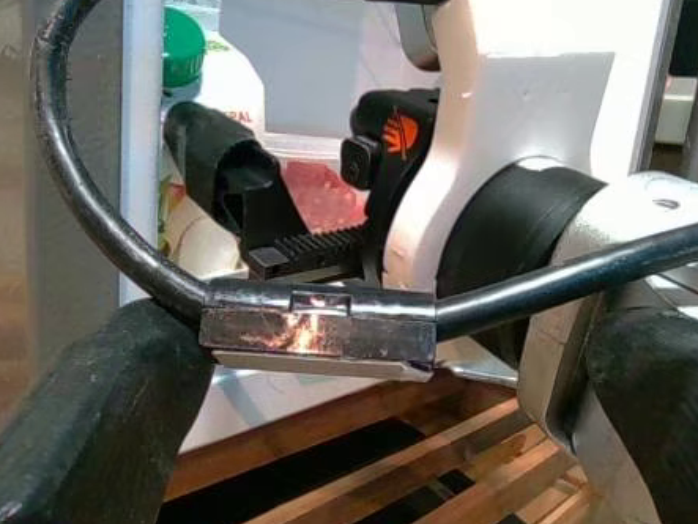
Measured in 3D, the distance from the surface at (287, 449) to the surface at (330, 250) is ten centimetres.
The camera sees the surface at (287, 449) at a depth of twenty-three centimetres.
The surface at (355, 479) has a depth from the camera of twenty-one centimetres.
